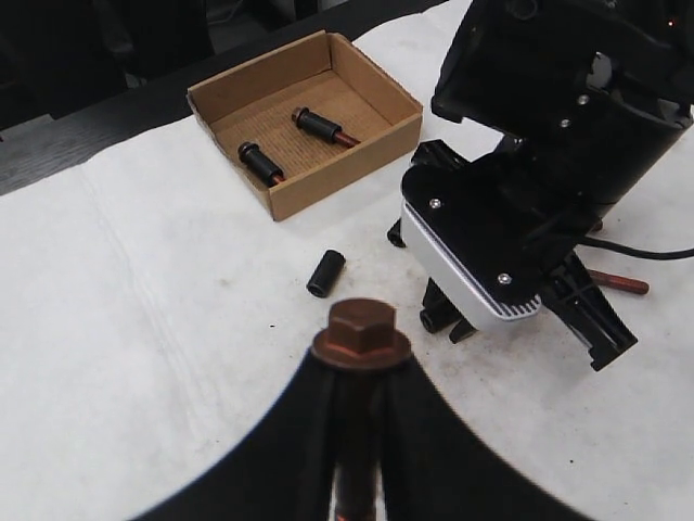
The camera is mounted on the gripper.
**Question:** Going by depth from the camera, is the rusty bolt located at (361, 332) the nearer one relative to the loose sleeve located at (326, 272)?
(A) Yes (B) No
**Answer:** A

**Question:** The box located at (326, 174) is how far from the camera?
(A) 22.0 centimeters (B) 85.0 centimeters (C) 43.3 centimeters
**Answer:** C

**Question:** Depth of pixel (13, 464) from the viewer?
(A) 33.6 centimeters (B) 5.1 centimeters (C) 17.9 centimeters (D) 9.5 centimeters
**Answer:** A

